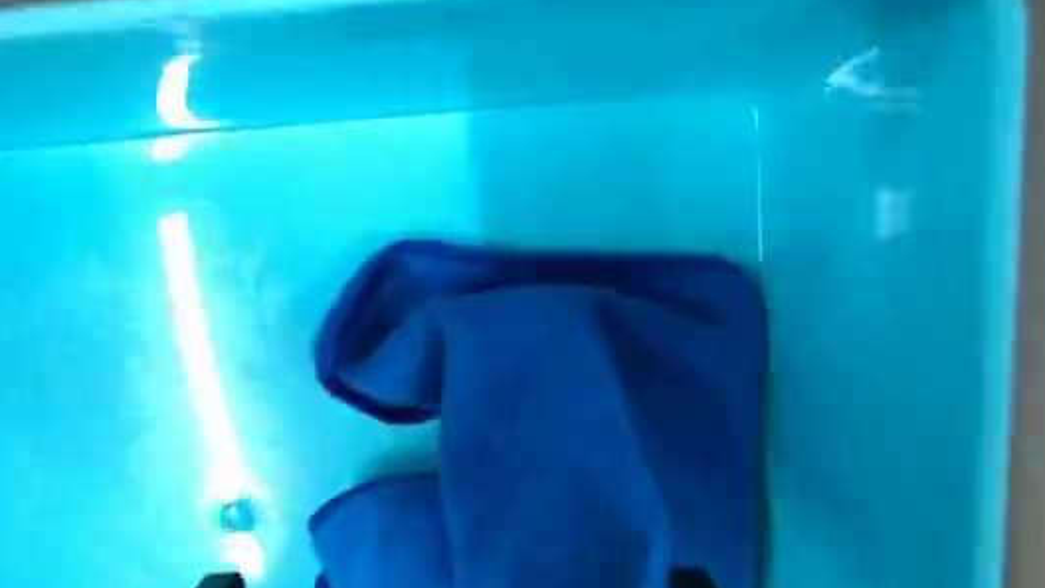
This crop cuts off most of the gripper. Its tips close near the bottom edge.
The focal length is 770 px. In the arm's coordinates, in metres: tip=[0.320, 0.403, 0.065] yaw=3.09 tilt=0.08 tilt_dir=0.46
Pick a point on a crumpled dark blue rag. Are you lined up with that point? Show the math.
Crumpled dark blue rag: at (553, 490)
Going straight down, the gripper lands at: (474, 546)
Gap right in the picture ~ 0.017 m
Gap up in the picture ~ 0.014 m
Picture right, in the arm's axes = (cos(yaw), sin(yaw)) = (cos(3.09), sin(3.09)) = (-0.999, 0.052)
Picture up, in the arm's axes = (-sin(yaw), cos(yaw)) = (-0.052, -0.999)
Move = gap right * picture right + gap up * picture up = 0.017 * (-0.999, 0.052) + 0.014 * (-0.052, -0.999) = (-0.018, -0.013) m
New position = tip + move = (0.320, 0.403) + (-0.018, -0.013) = (0.302, 0.390) m
Length of the move = sqrt((-0.018)**2 + (-0.013)**2) = 0.022 m
Lined up (within 0.02 m)? 0.022 >= 0.02, so no
